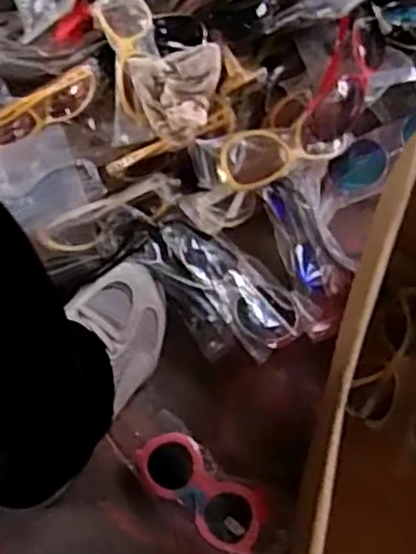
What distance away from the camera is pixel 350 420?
65.0 cm

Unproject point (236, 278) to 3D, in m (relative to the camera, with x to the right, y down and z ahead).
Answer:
(0.027, 0.002, 0.699)

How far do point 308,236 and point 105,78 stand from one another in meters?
0.263

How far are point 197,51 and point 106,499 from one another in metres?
0.439

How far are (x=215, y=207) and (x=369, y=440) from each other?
0.867ft

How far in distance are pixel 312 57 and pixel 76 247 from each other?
12.64 inches

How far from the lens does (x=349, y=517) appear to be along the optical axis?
64.0 centimetres

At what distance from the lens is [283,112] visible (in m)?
0.742

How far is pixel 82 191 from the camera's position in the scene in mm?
710

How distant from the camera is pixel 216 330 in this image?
689 millimetres

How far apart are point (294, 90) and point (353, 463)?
14.73 inches

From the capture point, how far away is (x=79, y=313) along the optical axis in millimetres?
669

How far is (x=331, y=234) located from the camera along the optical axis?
0.747 metres

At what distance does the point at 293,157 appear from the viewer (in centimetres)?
71.2

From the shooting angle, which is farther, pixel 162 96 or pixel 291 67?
pixel 291 67

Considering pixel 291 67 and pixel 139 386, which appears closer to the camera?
pixel 139 386

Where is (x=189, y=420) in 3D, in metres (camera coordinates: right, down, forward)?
(-0.019, 0.140, 0.694)

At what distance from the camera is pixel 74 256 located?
2.311ft

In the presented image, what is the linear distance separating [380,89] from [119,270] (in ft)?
1.044

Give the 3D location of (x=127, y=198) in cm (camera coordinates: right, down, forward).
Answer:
(-8.4, -8.1, 72.8)

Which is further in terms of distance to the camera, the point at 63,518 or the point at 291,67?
the point at 291,67
